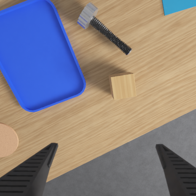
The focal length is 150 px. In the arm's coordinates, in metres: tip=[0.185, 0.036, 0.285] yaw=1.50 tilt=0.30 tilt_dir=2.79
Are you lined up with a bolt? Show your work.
Bolt: at (90, 19)
Spot straight below the gripper: (99, 93)
Gap right in the image ≈ -0.018 m
Gap up in the image ≈ 0.160 m
Image right, in the arm's axes = (cos(yaw), sin(yaw)) = (cos(1.50), sin(1.50)) = (0.071, 0.997)
Image up, in the arm's axes = (-sin(yaw), cos(yaw)) = (-0.997, 0.071)
Move = gap right × image right + gap up × image up = -0.018 × (0.071, 0.997) + 0.160 × (-0.997, 0.071) = (-0.161, -0.007) m
New position = tip + move = (0.185, 0.036) + (-0.161, -0.007) = (0.024, 0.029) m
Length of the move = √((-0.161)² + (-0.007)²) = 0.161 m
Lined up (within 0.02 m)? 0.161 ≥ 0.02, so no
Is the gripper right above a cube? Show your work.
Cube: at (122, 85)
Spot straight below the gripper: (99, 93)
Gap right in the image ≈ 0.048 m
Gap up in the image ≈ 0.028 m
Image right, in the arm's axes = (cos(yaw), sin(yaw)) = (cos(1.50), sin(1.50)) = (0.071, 0.997)
Image up, in the arm's axes = (-sin(yaw), cos(yaw)) = (-0.997, 0.071)
Move = gap right × image right + gap up × image up = 0.048 × (0.071, 0.997) + 0.028 × (-0.997, 0.071) = (-0.025, 0.050) m
New position = tip + move = (0.185, 0.036) + (-0.025, 0.050) = (0.160, 0.086) m
Length of the move = √((-0.025)² + 0.050²) = 0.056 m
Lined up (within 0.02 m)? 0.056 ≥ 0.02, so no
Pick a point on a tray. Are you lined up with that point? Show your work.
Tray: at (33, 54)
Spot straight below the gripper: (99, 93)
Gap right in the image ≈ -0.147 m
Gap up in the image ≈ 0.094 m
Image right, in the arm's axes = (cos(yaw), sin(yaw)) = (cos(1.50), sin(1.50)) = (0.071, 0.997)
Image up, in the arm's axes = (-sin(yaw), cos(yaw)) = (-0.997, 0.071)
Move = gap right × image right + gap up × image up = -0.147 × (0.071, 0.997) + 0.094 × (-0.997, 0.071) = (-0.104, -0.140) m
New position = tip + move = (0.185, 0.036) + (-0.104, -0.140) = (0.081, -0.104) m
Length of the move = √((-0.104)² + (-0.140)²) = 0.174 m
Lined up (within 0.02 m)? 0.174 ≥ 0.02, so no
